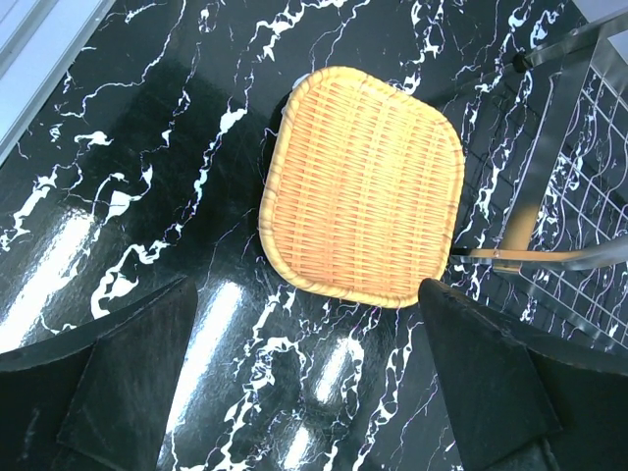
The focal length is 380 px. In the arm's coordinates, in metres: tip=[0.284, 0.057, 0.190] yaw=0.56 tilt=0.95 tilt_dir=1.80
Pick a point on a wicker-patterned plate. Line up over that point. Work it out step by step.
Wicker-patterned plate: at (358, 211)
Spot straight below the gripper: (219, 264)
Gap right in the picture ≈ 0.125 m
Gap up in the picture ≈ 0.048 m
Picture right, in the arm's axes = (cos(yaw), sin(yaw)) = (cos(0.56), sin(0.56)) = (0.847, 0.531)
Picture up, in the arm's axes = (-sin(yaw), cos(yaw)) = (-0.531, 0.847)
Move = gap right × picture right + gap up × picture up = 0.125 × (0.847, 0.531) + 0.048 × (-0.531, 0.847) = (0.080, 0.107) m
Goal = tip + move = (0.284, 0.057) + (0.080, 0.107) = (0.364, 0.164) m
Distance to move = √(0.080² + 0.107²) = 0.134 m
Lined up before the move (within 0.02 m)? 0.134 ≥ 0.02, so no
